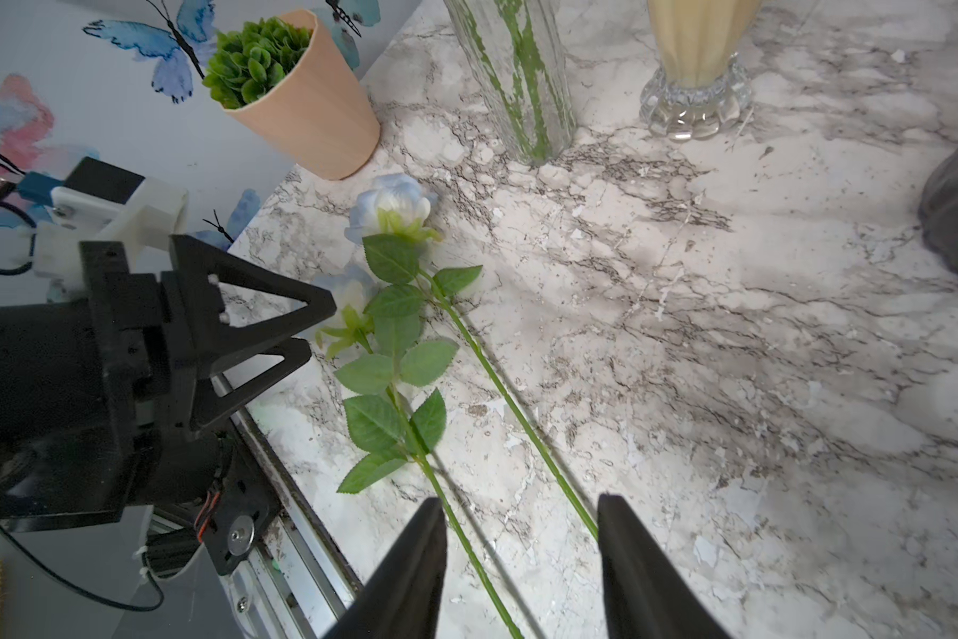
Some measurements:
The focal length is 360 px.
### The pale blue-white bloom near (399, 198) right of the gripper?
no

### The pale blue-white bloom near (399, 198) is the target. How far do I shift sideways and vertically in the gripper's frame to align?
left by 11.0 centimeters, up by 3.2 centimeters

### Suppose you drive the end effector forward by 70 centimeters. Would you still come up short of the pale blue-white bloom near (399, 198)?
no

